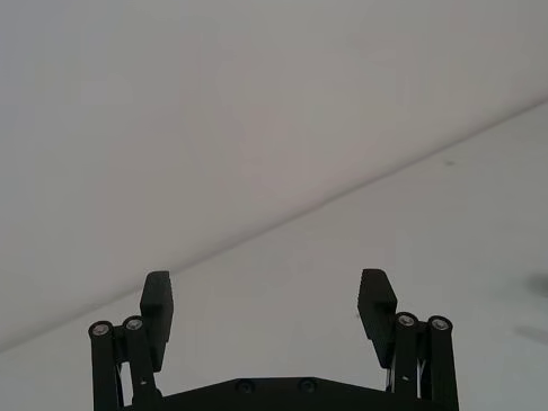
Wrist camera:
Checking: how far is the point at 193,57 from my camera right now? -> Around 40.4 centimetres
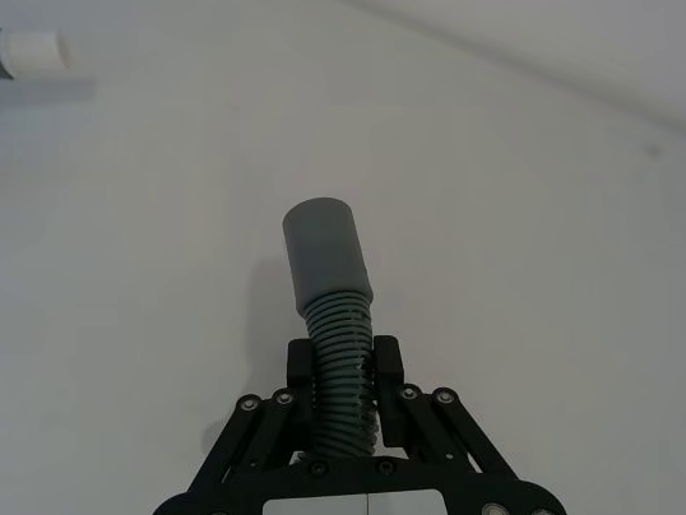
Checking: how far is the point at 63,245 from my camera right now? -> Around 22.5 centimetres
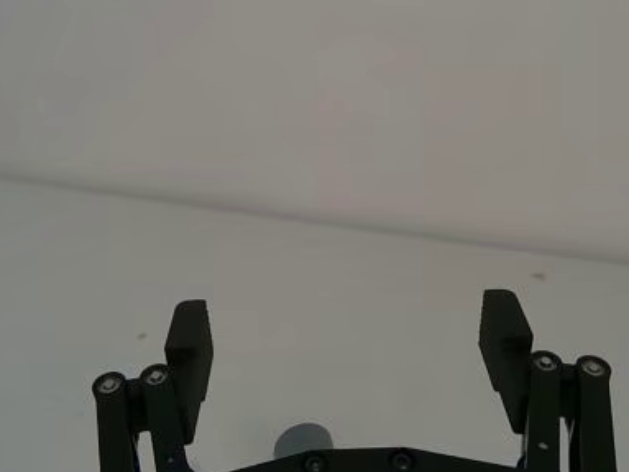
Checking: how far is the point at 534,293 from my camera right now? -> Around 42.5 centimetres
